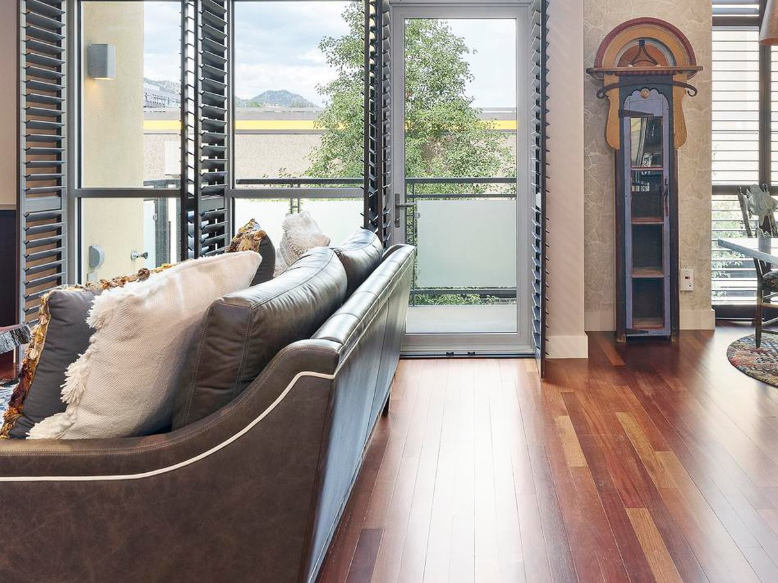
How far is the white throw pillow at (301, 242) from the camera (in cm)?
298.8
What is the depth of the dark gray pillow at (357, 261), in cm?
302.7
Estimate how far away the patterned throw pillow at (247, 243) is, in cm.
271.7
